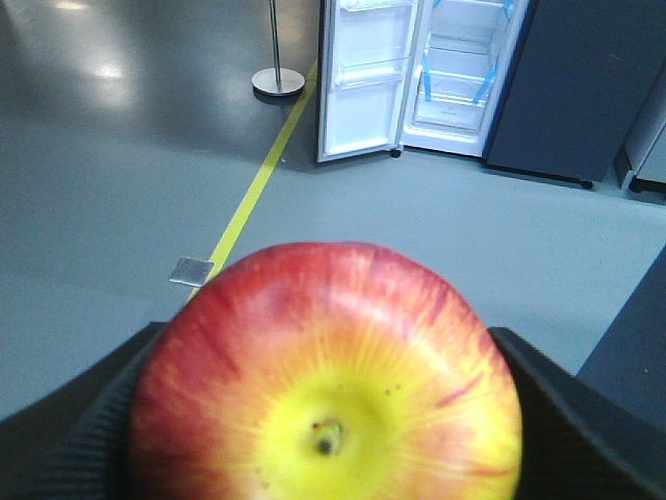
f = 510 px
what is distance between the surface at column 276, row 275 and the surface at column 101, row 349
1547 millimetres
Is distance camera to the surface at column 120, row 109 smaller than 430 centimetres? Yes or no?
yes
